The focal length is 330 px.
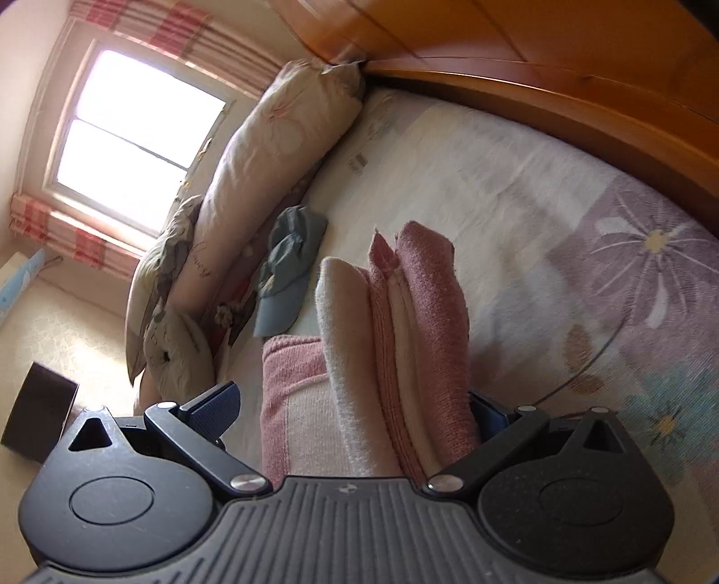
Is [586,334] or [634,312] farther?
[586,334]

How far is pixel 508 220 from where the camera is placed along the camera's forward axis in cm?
24.4

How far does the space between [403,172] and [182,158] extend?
2471 millimetres

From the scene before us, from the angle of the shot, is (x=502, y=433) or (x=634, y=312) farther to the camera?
(x=634, y=312)

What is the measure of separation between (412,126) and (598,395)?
1.495ft

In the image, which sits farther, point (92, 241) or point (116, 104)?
point (92, 241)

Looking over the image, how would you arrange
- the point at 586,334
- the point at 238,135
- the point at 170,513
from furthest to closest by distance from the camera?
the point at 238,135 → the point at 586,334 → the point at 170,513

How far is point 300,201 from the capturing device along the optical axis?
781 mm

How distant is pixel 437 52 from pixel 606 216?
0.881 feet

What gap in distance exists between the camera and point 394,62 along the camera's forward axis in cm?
44.6

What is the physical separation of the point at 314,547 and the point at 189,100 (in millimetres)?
2732

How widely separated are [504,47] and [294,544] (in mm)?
298

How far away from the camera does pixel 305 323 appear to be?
1.654 ft

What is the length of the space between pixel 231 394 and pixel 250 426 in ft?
1.511

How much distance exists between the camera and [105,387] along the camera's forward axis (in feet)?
6.639

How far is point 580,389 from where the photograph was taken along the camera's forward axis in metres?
0.152

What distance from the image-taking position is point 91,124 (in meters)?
1.788

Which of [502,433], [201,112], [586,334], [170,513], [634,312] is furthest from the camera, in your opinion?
[201,112]

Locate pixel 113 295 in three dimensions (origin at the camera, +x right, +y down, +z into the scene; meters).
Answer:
(-2.128, -0.121, 2.513)

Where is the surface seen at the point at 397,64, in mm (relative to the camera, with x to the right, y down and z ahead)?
(80, -390, 426)

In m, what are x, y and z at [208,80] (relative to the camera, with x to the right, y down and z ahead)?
(-0.982, -1.612, 1.816)

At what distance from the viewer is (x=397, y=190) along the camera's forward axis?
42.1 centimetres

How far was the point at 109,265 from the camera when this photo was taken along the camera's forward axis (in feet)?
7.843
